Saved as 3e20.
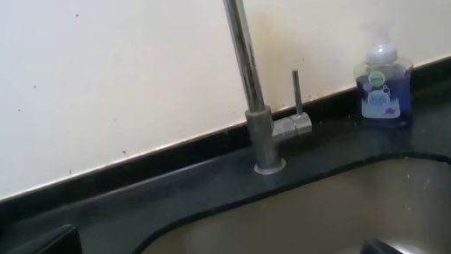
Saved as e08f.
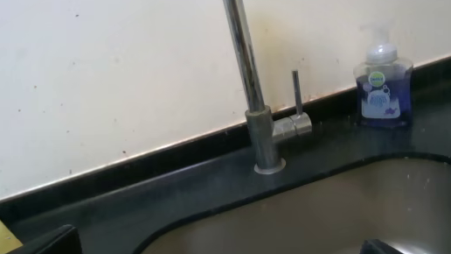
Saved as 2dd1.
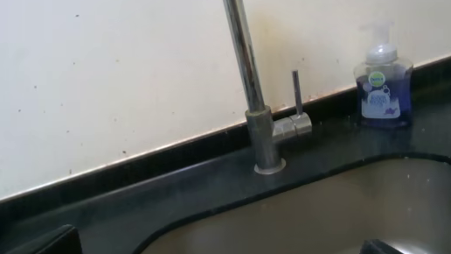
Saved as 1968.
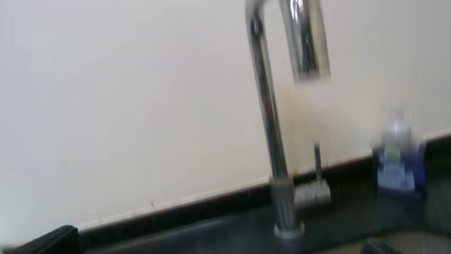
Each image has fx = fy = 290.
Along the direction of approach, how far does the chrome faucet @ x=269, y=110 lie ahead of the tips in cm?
30.5 centimeters
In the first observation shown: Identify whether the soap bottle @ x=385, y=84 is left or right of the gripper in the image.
right
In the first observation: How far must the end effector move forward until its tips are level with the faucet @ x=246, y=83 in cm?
29.9 centimeters
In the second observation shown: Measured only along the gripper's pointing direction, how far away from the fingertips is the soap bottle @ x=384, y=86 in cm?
33.7 centimeters
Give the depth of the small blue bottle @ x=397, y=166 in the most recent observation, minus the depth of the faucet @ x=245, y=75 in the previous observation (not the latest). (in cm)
7.9 centimeters
